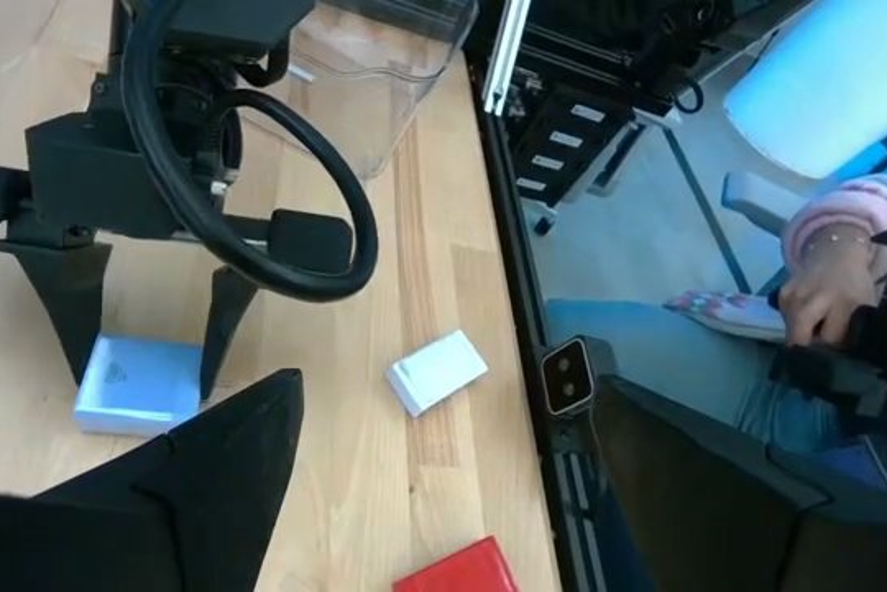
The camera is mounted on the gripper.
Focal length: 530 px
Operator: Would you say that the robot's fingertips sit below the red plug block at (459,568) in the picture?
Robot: no
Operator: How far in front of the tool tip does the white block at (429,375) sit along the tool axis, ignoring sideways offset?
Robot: about 0.204 m
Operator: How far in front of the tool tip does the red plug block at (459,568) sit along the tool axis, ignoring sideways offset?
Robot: about 0.119 m
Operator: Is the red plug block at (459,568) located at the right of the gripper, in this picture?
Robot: yes
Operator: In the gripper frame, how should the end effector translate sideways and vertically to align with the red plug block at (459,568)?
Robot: right by 0.023 m, down by 0.173 m
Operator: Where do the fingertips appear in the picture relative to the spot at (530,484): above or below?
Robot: above
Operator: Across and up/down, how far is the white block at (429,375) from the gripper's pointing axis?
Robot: right by 0.010 m, down by 0.104 m
